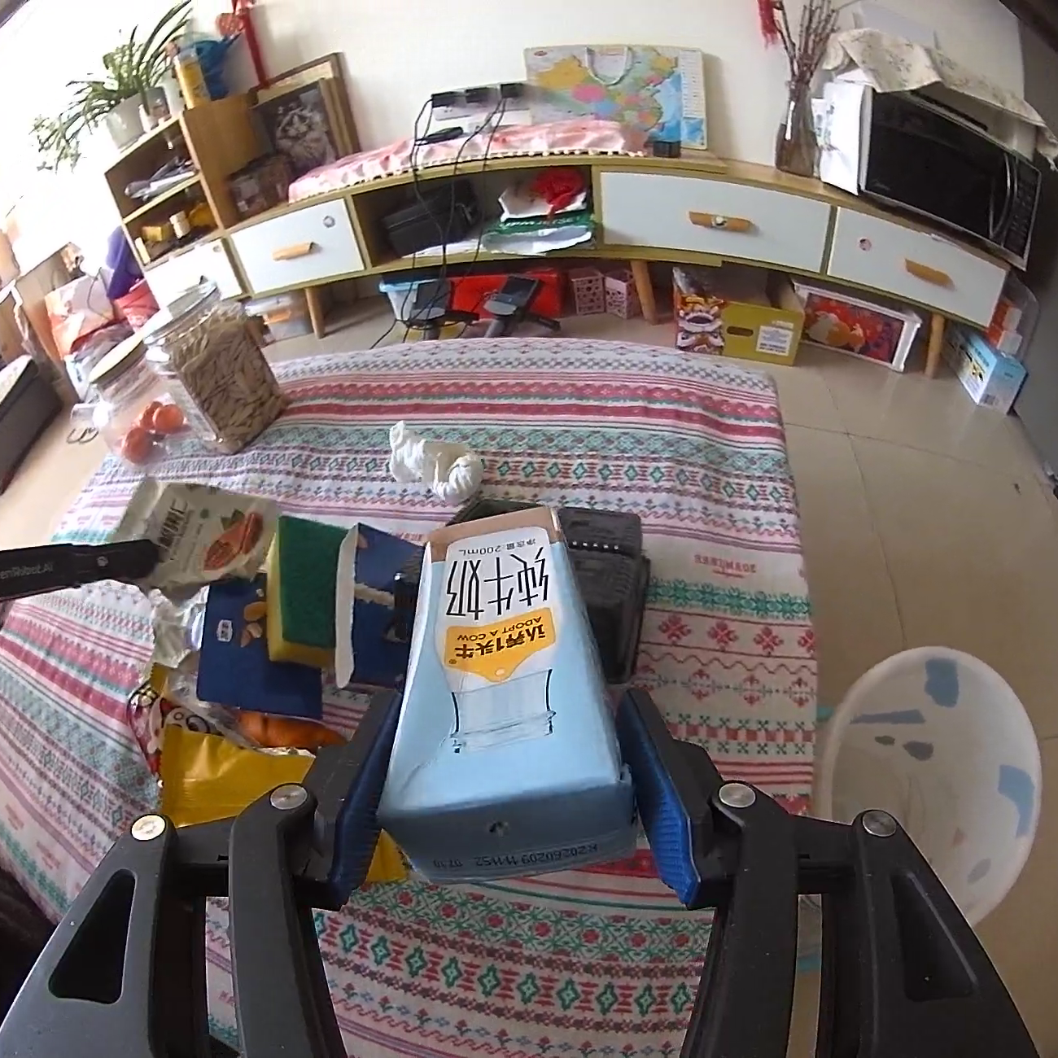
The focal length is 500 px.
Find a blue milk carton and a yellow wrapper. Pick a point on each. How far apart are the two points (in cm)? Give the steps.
Blue milk carton: pixel (508, 776), depth ~ 8.4 cm
Yellow wrapper: pixel (209, 776), depth ~ 18.6 cm
Difference in the image plane ~ 15.0 cm
Depth difference = 18.6 - 8.4 = 10.2 cm
Straight-line distance = sqrt(difference in the image plane**2 + depth difference**2) = sqrt(15.0**2 + 10.2**2) = 18.1 cm
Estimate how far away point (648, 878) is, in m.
0.188
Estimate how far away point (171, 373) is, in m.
0.331
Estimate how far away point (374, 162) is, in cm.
79.2
